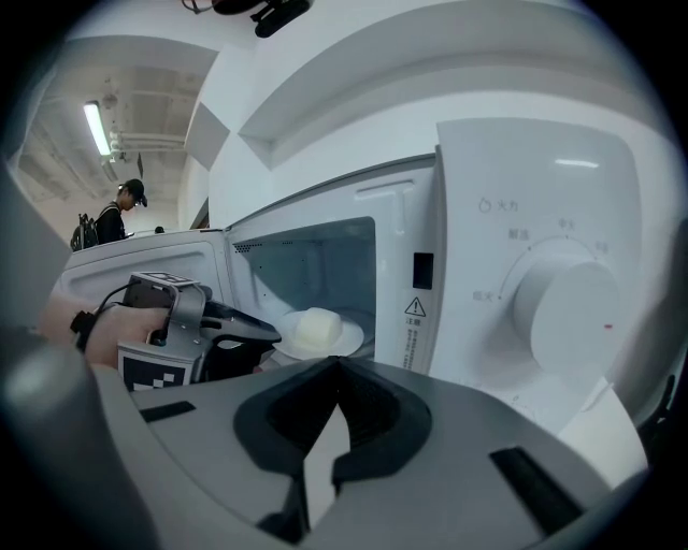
* **distance camera to the plate located at (352,342):** 23.0 centimeters
* **range to the surface at (280,256):** 35.8 centimeters
* **farther object (the surface at (430,323) | the surface at (442,358)):** the surface at (430,323)
* **depth to the surface at (300,287):** 42.1 centimeters
* **measured depth of the surface at (419,319):** 9.5 centimeters
